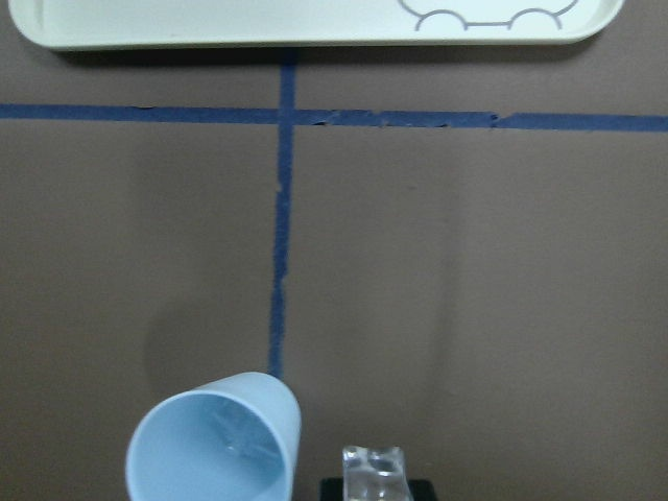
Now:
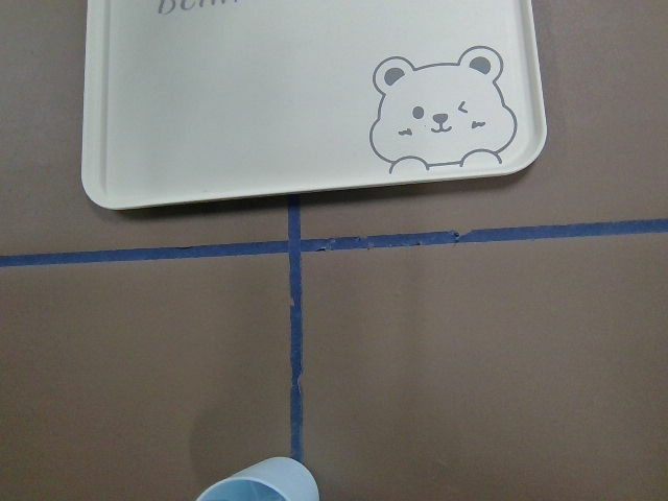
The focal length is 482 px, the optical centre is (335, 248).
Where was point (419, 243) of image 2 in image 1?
[445, 125]
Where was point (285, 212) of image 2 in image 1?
[276, 71]
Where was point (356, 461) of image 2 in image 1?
[344, 381]
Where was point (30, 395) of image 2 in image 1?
out of view
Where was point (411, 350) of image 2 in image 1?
[423, 256]
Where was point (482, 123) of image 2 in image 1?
out of view
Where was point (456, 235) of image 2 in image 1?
[494, 118]
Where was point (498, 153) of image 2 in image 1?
[558, 16]
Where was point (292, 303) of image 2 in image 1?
[279, 188]
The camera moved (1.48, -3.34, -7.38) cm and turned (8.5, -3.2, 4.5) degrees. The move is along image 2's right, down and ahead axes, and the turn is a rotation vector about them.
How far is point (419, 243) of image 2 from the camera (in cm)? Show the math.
Same point in image 1: (445, 125)
Lens distortion: small
With the camera's turn undone = (445, 125) rotated by (-8.5, 3.2, -4.5) degrees = (463, 189)
Shift in y = 189 − 243 = -54 px
Pixels from centre = 189 − 248 = -59 px
Depth = (focal length × move down − pixels from centre × move ahead) / shift = (482 × (-3.34) − (-59) × (-7.38)) / (-54) = (-1609.88 − 435.42) / (-54) = -2045.3 / (-54) = 37.9 cm
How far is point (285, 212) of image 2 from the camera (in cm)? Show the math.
Same point in image 1: (276, 71)
Lens distortion: small
With the camera's turn undone = (276, 71) rotated by (-8.5, 3.2, -4.5) degrees = (295, 153)
Shift in y = 153 − 212 = -59 px
Pixels from centre = 153 − 248 = -95 px
Depth = (focal length × move down − pixels from centre × move ahead) / shift = (482 × (-3.34) − (-95) × (-7.38)) / (-59) = (-1609.88 − 701.1) / (-59) = -2310.98 / (-59) = 39.2 cm
